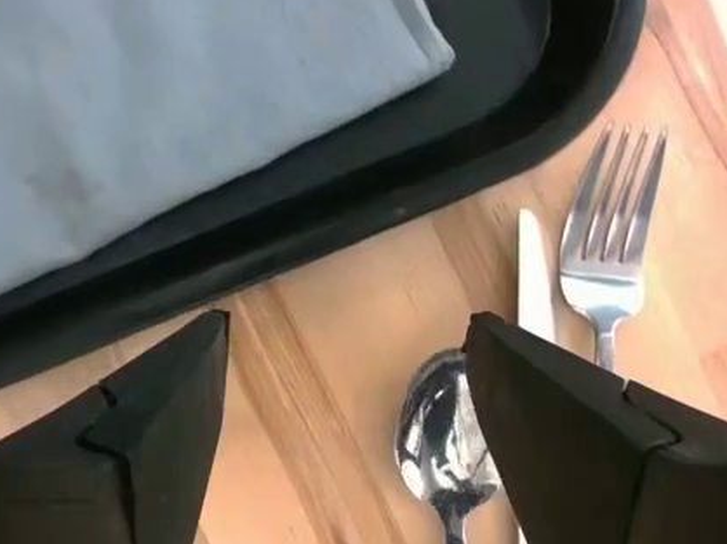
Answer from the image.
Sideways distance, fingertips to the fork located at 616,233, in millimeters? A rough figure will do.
I'd say 96 millimetres to the right.

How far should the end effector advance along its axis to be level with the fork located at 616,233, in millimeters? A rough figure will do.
Around 87 millimetres to go.

